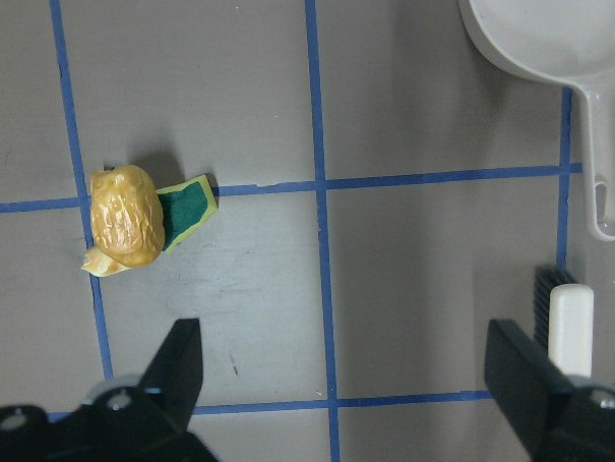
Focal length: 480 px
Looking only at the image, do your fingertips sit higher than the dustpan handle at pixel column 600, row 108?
no
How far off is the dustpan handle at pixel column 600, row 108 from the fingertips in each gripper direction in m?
0.219 to the right, 0.077 up and 0.252 forward
